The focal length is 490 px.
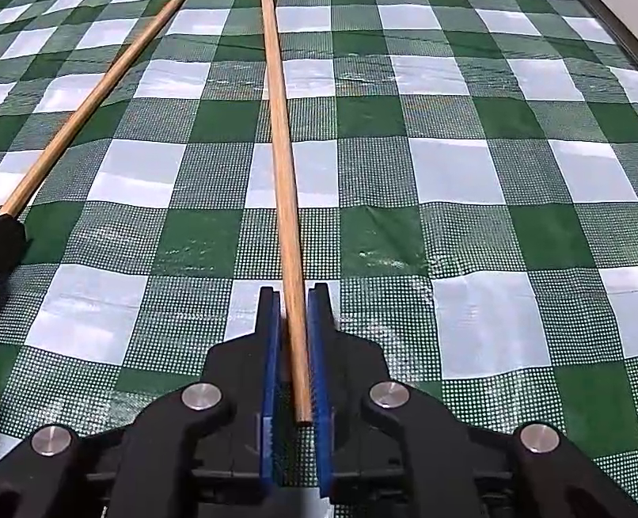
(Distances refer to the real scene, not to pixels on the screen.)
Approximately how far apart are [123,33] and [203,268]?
17.5 cm

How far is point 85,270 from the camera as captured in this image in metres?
0.140

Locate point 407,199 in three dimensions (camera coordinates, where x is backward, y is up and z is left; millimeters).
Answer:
(-157, 19, -29)

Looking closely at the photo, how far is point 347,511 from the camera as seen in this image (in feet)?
0.332

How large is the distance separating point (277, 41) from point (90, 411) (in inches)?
7.30

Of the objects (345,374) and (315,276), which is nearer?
(345,374)

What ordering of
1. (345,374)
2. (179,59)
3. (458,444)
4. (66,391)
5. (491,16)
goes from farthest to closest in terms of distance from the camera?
(491,16)
(179,59)
(66,391)
(345,374)
(458,444)

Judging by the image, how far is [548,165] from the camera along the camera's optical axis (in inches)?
6.48

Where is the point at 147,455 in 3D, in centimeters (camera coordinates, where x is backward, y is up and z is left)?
(-6.6, -3.0, 2.5)

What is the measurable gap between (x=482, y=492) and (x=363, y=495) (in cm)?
1.9

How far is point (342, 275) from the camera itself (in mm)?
141

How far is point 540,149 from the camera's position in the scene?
170 millimetres

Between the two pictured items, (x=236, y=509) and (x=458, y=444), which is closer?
(x=458, y=444)

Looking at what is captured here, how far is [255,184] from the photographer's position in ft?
0.538

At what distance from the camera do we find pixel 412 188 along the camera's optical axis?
0.160 meters

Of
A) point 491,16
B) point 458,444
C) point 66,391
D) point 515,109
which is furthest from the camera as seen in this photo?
point 491,16

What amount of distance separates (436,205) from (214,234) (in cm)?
7.2

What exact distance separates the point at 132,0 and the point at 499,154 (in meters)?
0.247

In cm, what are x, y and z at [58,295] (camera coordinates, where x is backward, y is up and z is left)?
(-13.4, -1.4, 7.9)

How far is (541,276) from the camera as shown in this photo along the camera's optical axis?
137 millimetres

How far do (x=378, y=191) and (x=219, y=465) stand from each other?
0.363ft

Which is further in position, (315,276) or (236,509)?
(315,276)

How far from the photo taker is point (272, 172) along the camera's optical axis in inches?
6.60
